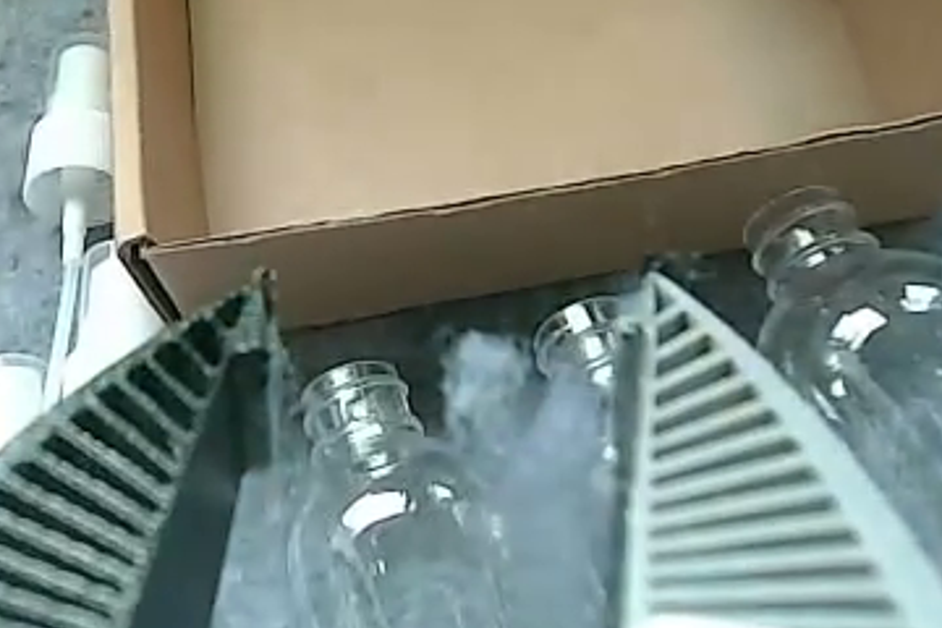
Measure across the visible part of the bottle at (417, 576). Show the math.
Actual size: about 3.5 cm
Endpoints: (306, 608), (498, 553)
Size in the image = sqrt((498 - 306)^2 + (608 - 553)^2) = 200 px
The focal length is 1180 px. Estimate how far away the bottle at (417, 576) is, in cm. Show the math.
Depth = focal length * actual size / size in the image = 1180 * 3.5 / 200 = 20.6 cm
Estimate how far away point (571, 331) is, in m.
0.202
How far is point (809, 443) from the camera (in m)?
0.099
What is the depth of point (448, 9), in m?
0.270
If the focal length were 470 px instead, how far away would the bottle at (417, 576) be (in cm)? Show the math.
Depth = focal length * actual size / size in the image = 470 * 3.5 / 200 = 8.2 cm
